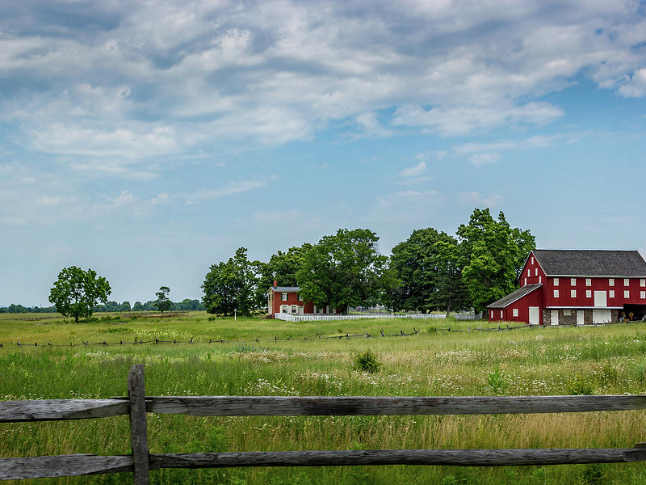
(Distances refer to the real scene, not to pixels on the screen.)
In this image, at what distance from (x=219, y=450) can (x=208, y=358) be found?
14284mm

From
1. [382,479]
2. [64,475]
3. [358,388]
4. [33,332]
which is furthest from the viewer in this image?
[33,332]

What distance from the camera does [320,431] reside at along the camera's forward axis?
8898 mm

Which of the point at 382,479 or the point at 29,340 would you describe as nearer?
the point at 382,479

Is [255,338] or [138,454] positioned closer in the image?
[138,454]

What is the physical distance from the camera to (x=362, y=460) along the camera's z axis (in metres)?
6.04

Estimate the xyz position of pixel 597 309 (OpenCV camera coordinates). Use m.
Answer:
(35.20, 8.65, 69.46)

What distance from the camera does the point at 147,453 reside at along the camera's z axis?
5863 millimetres

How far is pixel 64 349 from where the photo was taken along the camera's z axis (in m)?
30.7

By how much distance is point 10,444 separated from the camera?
821cm

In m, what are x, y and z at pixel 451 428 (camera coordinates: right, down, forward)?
(2.06, 2.99, 8.68)

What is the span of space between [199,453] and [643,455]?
5.13 meters

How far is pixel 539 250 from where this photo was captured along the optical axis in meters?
72.2

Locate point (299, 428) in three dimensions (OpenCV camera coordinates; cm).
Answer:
(-38, 310, 901)

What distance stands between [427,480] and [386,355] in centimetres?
1609

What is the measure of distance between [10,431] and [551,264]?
230ft

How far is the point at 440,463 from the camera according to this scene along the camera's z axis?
6.20 m

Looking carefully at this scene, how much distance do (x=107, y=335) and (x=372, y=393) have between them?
156ft

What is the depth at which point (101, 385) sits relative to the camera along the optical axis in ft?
43.2

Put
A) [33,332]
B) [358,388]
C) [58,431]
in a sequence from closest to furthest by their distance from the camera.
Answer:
1. [58,431]
2. [358,388]
3. [33,332]

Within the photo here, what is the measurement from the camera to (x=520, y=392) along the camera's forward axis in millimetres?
12652

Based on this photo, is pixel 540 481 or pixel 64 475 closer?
pixel 64 475

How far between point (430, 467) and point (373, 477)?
93 centimetres
